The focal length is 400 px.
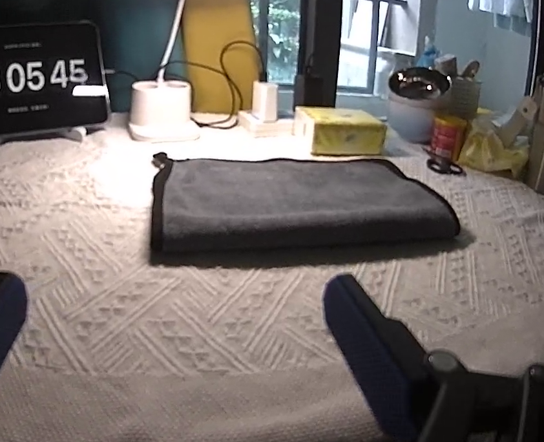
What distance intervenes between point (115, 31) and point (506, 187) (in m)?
0.652

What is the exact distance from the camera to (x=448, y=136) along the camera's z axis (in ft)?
1.910

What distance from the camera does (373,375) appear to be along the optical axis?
9.1 cm

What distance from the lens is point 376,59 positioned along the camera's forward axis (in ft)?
7.919

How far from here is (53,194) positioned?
36.3 centimetres

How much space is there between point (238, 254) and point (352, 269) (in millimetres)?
96

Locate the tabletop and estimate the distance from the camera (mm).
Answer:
(59,245), 292 mm

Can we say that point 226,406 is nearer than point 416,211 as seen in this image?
Yes

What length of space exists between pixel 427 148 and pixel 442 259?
0.346 m

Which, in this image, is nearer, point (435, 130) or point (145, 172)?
point (145, 172)

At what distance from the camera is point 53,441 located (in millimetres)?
150

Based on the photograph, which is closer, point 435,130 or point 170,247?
point 170,247

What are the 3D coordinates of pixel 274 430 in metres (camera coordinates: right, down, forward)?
(0.007, 0.107, 0.183)

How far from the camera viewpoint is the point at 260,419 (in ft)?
0.619

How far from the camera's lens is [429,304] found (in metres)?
0.291

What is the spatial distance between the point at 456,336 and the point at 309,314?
4.45 inches

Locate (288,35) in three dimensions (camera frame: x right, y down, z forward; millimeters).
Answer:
(163, -1277, 2562)

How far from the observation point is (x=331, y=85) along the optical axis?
0.808 meters
